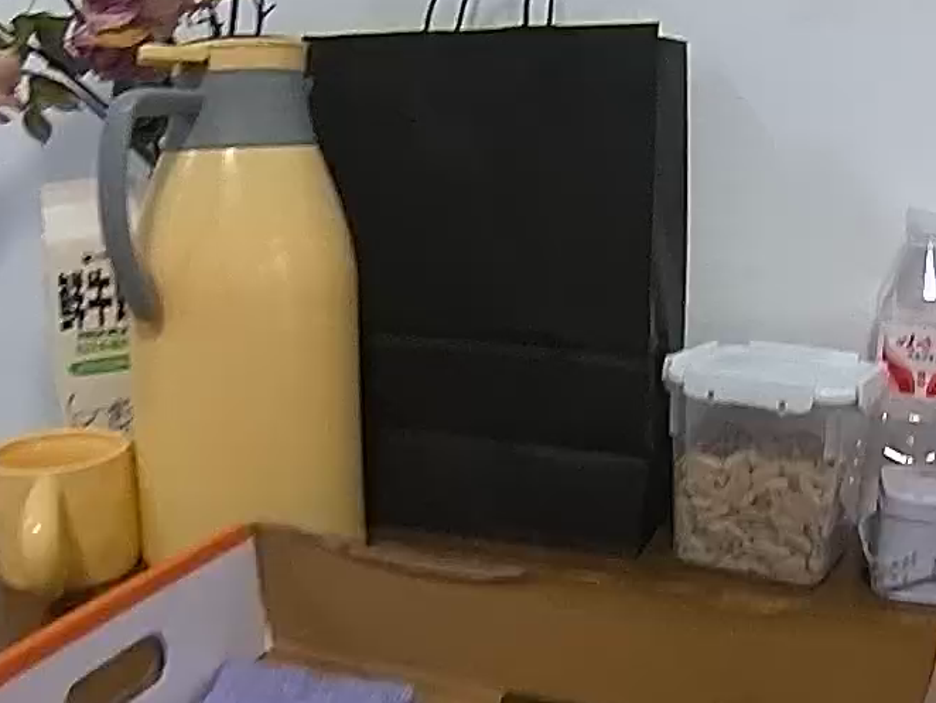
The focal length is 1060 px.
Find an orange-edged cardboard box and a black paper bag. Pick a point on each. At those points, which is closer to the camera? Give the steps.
Orange-edged cardboard box: pixel (542, 654), depth ≈ 46.1 cm
Black paper bag: pixel (511, 174), depth ≈ 62.0 cm
Depths: 46.1 < 62.0
Answer: orange-edged cardboard box
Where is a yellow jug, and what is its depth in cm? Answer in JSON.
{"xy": [236, 270], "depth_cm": 54.0}
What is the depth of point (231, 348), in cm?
55.0
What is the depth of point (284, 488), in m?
0.583
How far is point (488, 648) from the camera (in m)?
0.469
